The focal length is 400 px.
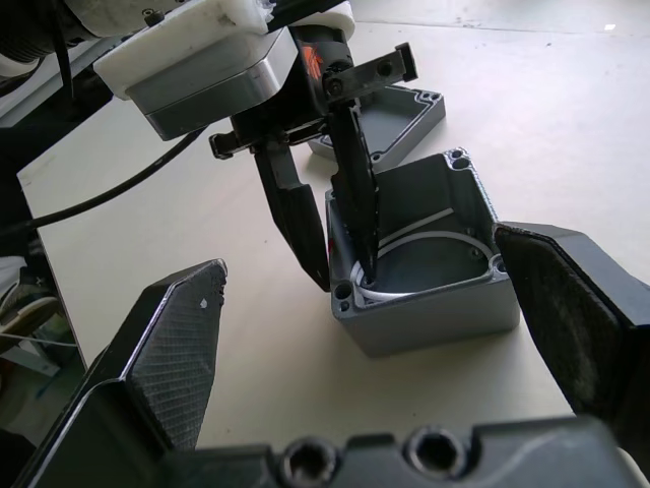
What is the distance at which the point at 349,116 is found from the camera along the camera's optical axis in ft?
0.531

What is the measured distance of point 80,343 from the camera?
288mm

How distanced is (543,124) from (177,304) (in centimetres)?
25.2

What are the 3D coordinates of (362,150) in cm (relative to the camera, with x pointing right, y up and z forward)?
(1.5, 3.9, 16.9)

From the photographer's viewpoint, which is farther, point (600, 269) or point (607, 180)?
point (607, 180)

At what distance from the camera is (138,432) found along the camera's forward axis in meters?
0.064

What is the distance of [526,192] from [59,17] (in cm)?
26.6

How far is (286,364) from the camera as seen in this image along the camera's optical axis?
0.213 meters

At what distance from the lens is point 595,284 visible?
0.213ft

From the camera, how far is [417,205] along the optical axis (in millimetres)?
219

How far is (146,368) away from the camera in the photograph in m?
0.065

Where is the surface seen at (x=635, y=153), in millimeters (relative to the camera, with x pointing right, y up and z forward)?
(164, 47, 208)

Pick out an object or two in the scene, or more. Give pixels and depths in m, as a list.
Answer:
- lid (391, 122): 0.299 m
- box (423, 269): 0.210 m

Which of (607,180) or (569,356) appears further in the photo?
(607,180)

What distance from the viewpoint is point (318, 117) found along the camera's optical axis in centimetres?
15.5

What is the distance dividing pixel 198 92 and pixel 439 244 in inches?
5.97

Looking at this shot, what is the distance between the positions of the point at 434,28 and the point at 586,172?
0.740 feet

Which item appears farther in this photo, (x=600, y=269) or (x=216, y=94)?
(x=216, y=94)
